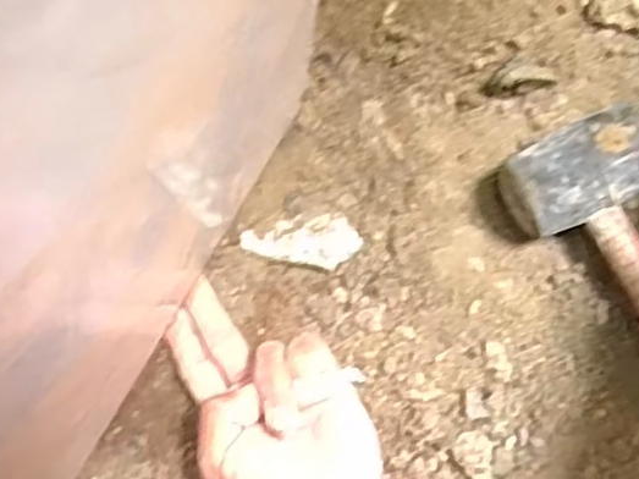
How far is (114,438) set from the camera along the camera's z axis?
1.657 feet

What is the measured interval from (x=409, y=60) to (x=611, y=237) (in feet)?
0.570

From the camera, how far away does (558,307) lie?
1.695ft

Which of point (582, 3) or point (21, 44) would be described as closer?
point (21, 44)

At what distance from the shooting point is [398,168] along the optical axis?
53.7 centimetres

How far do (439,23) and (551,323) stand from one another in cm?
21.1

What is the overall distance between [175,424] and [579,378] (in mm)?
258

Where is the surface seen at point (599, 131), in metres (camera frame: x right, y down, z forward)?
(0.167, -0.064, 0.474)

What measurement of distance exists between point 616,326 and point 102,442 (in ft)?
1.111

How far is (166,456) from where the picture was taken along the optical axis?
19.42 inches

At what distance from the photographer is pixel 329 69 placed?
557mm

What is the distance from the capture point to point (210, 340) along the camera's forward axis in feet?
1.598

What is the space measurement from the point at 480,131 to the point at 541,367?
0.161 metres

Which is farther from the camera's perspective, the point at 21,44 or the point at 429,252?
the point at 429,252

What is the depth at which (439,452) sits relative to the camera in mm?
497

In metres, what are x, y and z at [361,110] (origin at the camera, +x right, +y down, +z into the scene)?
(0.029, -0.089, 0.548)

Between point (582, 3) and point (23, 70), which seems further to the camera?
point (582, 3)

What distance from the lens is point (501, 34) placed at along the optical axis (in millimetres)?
523

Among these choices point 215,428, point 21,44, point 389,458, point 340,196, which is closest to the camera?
point 21,44

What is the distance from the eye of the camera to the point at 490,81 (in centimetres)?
52.8

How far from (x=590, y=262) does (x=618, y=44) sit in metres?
0.144

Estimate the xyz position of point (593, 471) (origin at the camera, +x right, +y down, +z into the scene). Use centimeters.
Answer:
(17.0, 14.4, 49.4)

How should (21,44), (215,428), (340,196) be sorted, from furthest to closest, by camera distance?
(340,196), (215,428), (21,44)
